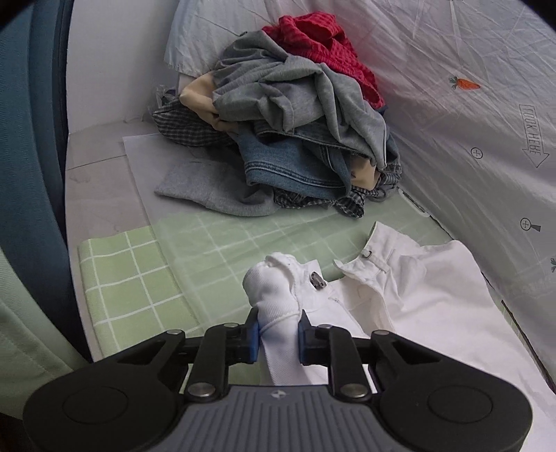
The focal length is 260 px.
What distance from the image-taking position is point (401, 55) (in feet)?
1.339

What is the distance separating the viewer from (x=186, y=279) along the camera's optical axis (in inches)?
9.82

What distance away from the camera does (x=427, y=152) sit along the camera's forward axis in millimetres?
480

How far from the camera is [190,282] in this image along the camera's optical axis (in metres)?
0.248

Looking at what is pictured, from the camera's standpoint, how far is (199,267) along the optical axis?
26.4 centimetres

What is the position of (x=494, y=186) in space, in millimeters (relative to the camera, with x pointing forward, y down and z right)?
(384, -138, 448)

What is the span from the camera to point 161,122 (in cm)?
37.6

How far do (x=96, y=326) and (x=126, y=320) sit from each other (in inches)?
1.21

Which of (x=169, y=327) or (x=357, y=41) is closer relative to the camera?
(x=169, y=327)

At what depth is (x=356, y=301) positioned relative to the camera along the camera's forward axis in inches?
10.90

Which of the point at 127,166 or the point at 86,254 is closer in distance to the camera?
the point at 86,254

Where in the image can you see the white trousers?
[400,296]

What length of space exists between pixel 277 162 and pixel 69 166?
1.095ft

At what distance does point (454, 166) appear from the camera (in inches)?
17.44

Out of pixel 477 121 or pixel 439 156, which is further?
pixel 439 156

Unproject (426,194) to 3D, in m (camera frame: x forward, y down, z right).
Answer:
(0.519, -0.137, 0.343)

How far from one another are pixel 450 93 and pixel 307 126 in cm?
37.5

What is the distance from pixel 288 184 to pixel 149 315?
221 millimetres
